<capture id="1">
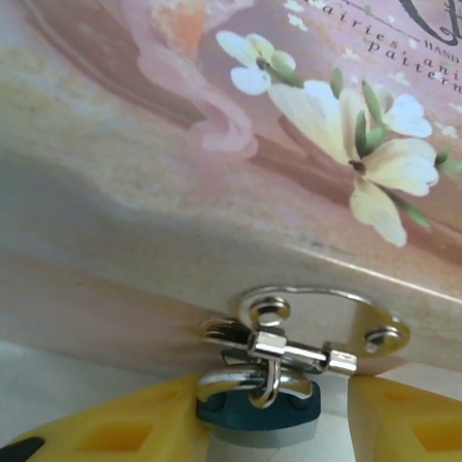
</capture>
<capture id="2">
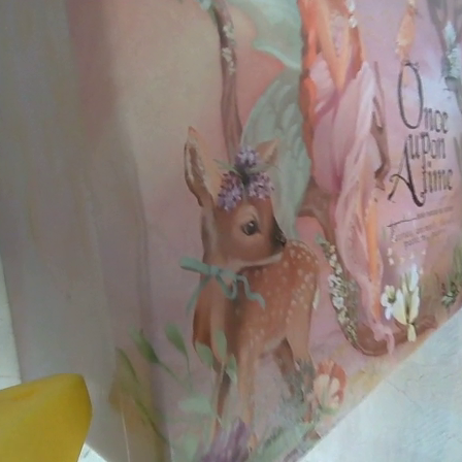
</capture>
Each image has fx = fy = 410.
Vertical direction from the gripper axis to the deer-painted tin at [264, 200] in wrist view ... up
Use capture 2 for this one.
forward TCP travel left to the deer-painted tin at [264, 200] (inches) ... 1.1
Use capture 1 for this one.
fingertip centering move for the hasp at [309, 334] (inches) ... right: 0.2, up: 1.2
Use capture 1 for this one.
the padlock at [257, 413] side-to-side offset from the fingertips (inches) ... left: 0.2
